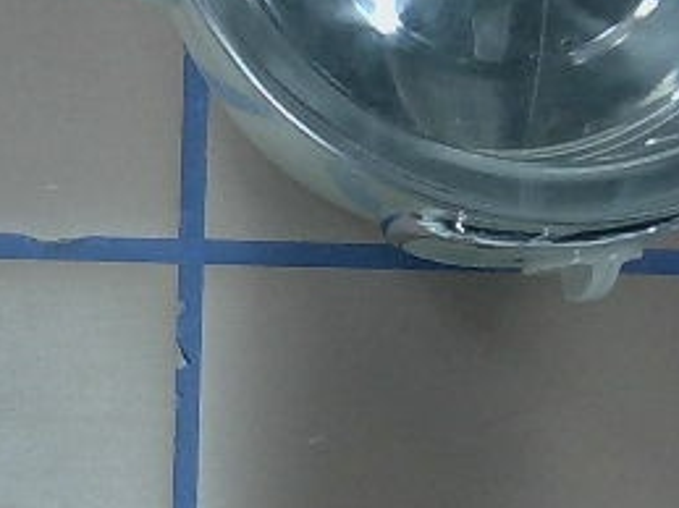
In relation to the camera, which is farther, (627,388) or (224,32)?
(627,388)

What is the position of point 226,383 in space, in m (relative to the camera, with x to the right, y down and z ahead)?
(-0.045, 0.052, 0.483)

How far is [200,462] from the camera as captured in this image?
483 millimetres

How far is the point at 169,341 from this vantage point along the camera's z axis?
0.482m

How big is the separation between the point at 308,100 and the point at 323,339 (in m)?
0.163

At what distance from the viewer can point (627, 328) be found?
49.0cm

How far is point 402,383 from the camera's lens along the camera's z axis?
48.7 centimetres

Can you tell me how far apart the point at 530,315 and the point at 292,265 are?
0.316 feet

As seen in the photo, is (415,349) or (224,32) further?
(415,349)

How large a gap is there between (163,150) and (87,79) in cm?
4.0

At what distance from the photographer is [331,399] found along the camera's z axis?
0.485 meters

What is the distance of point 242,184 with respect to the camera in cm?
48.2

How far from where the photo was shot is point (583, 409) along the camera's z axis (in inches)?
19.29

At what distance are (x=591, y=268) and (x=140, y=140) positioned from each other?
0.194 m

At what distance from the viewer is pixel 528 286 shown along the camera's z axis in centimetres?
48.8

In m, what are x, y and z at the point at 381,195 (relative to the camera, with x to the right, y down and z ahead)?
(0.012, -0.017, 0.360)

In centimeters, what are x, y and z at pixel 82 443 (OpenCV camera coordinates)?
(-10.2, 7.6, 48.1)

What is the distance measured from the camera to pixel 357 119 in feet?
1.126

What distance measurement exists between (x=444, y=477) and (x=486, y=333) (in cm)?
6.0

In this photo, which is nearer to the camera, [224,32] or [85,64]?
[224,32]

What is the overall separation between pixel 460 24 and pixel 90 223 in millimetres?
168
